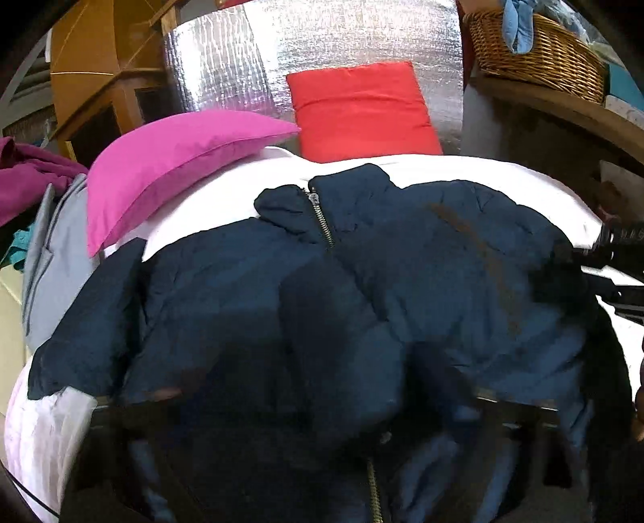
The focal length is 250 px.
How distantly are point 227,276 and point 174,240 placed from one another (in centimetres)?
19.6

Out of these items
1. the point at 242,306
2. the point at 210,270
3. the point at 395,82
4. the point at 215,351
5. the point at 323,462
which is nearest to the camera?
the point at 323,462

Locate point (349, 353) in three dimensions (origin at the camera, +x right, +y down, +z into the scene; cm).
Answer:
(1.5, 4.1, 12.7)

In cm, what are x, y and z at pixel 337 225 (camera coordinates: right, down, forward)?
(1.6, -5.3, 25.2)

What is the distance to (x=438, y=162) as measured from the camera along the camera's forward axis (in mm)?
456

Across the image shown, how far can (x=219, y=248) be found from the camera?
0.266m

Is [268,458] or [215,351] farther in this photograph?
[215,351]

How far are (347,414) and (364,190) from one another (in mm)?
239

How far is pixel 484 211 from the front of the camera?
226 mm

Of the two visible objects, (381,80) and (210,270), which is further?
(381,80)

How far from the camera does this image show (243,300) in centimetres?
21.0

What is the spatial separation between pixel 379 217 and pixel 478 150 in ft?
2.843

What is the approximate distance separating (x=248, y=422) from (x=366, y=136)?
2.025 ft

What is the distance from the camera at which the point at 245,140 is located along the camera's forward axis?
0.338 meters

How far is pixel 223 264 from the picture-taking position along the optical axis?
246 millimetres

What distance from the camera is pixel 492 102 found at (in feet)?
1.910

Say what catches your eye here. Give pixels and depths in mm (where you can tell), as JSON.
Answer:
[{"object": "silver foil panel", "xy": [241, 60]}, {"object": "white blanket", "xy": [442, 169], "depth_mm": 420}, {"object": "wicker basket", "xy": [535, 48]}, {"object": "navy puffer jacket", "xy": [362, 281]}, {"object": "red pillow", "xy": [362, 108], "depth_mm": 542}, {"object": "pink pillow", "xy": [169, 160], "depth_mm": 281}]

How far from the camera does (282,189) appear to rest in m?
0.264
